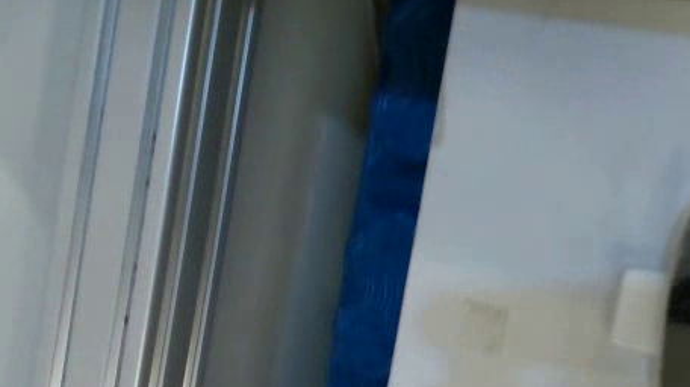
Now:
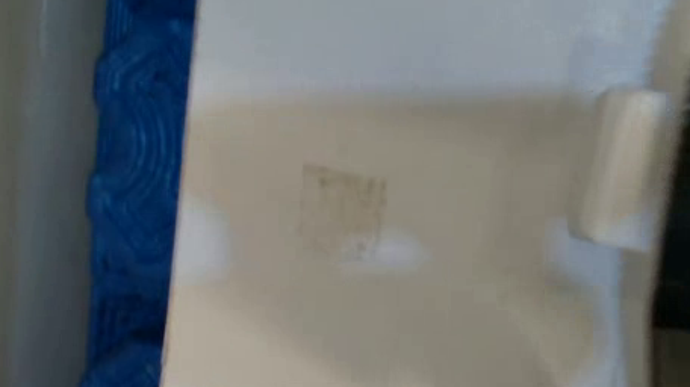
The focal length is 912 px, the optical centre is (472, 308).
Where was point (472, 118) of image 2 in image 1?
[554, 279]
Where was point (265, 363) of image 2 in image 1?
out of view
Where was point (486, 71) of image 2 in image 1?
[562, 255]
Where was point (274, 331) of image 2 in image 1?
out of view
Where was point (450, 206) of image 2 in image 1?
[541, 325]
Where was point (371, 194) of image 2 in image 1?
[500, 317]
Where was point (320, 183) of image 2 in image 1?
[473, 311]
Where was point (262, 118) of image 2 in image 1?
[446, 277]
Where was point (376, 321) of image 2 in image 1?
out of view
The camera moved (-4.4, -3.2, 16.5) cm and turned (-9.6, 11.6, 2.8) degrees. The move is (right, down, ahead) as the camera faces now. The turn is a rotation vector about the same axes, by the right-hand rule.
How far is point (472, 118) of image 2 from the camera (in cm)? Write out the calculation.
Match in image 1: (554, 279)
Lens distortion: small
Corrected for the turn = (554, 279) rotated by (9.6, -11.6, -2.8) degrees = (363, 124)
Parallax in x = 363 - 472 = -109 px
Pixels from centre = 363 - 472 = -109 px
Depth = (focal length * move right - pixels from centre * move ahead) / parallax = (912 * (-4.4) - (-109) * 16.5) / (-109) = (-4012.8 - (-1798.5)) / (-109) = -2214.3 / (-109) = 20.3 cm
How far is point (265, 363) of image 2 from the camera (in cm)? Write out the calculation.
Match in image 1: out of view, so can't triangulate
Depth by eye ~ 21.9 cm
